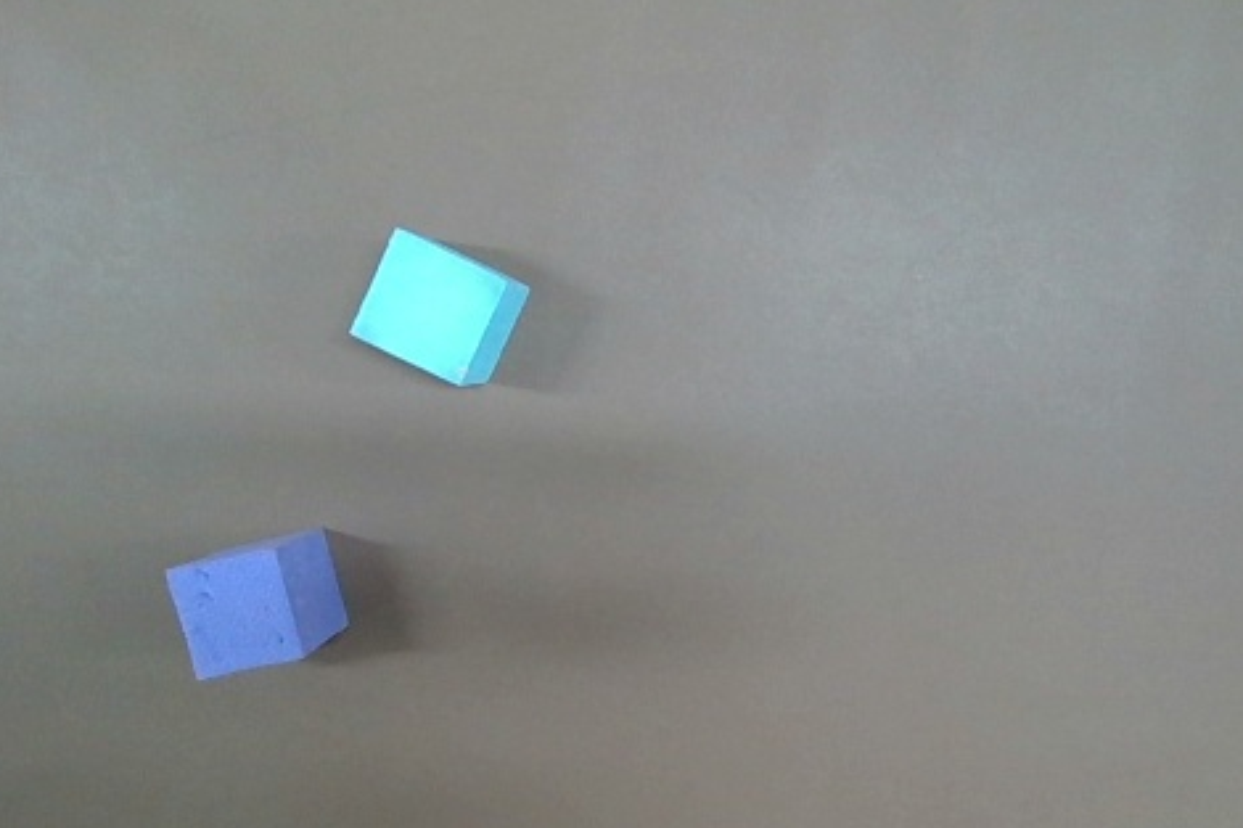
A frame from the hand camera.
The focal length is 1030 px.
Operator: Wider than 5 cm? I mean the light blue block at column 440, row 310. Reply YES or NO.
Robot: YES.
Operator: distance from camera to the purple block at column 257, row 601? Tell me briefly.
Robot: About 52.3 cm from the camera.
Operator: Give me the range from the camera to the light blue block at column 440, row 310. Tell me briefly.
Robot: Close to 51.1 cm.
